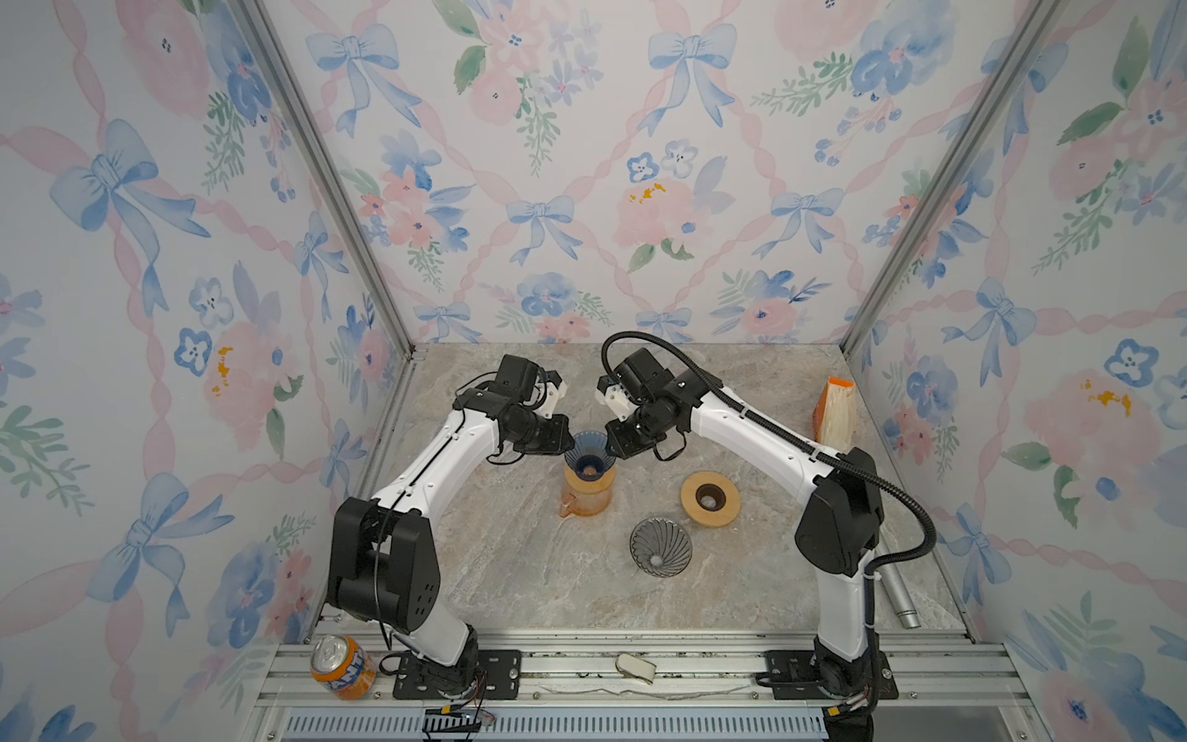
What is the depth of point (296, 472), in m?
0.826
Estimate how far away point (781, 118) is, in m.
0.846
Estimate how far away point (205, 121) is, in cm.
63.1
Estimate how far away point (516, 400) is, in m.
0.654
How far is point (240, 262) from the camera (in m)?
0.681
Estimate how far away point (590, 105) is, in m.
0.831
